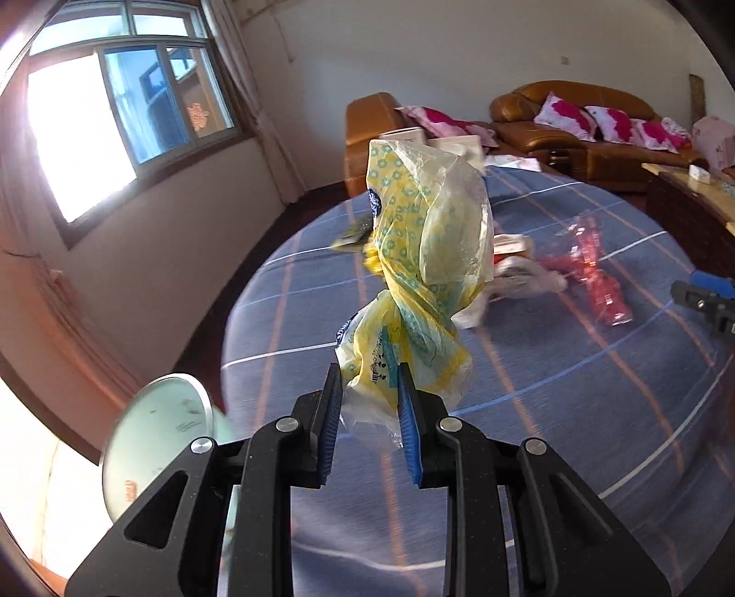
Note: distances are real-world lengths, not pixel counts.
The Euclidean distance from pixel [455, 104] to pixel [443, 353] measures 269 cm.
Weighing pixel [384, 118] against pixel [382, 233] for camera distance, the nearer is pixel [382, 233].
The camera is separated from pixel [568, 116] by 138 cm.
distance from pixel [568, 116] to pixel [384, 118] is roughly 153 cm
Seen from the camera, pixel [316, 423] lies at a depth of 8 cm.
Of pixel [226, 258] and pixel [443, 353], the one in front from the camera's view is pixel [443, 353].
